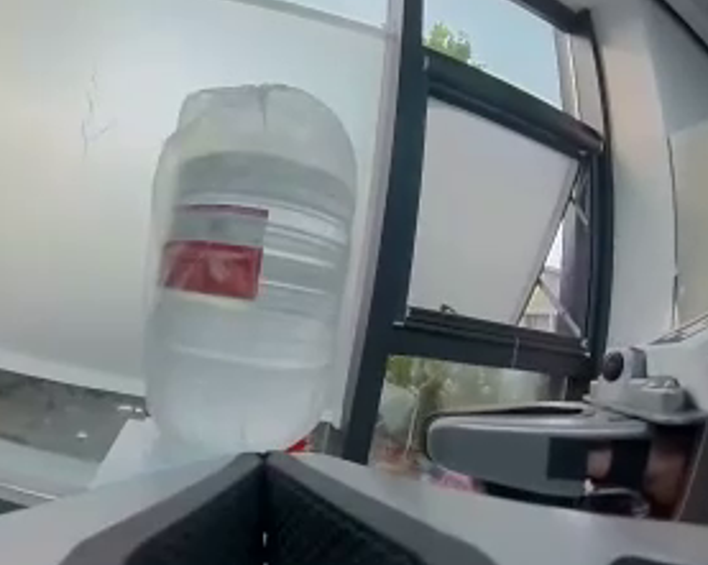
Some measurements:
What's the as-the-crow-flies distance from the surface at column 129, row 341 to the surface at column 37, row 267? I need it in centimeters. approx. 31.1 centimeters
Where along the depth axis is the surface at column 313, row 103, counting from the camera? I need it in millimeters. approx. 437 millimeters
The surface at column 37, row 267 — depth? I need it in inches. approx. 30.0 inches
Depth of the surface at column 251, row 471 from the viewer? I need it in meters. approx. 0.099 meters
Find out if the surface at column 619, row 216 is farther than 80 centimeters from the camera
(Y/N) Y
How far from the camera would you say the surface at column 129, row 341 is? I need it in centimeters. approx. 85.0 centimeters
